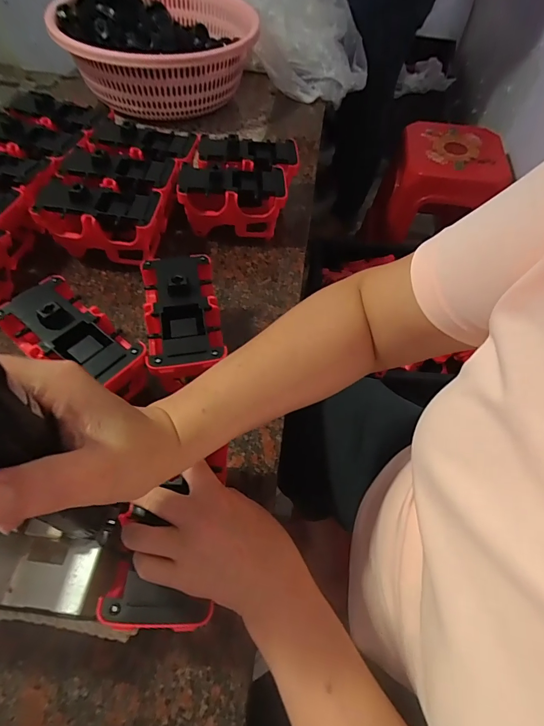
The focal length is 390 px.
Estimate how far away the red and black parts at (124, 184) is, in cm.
57.4
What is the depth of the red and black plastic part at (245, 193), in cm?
59.8
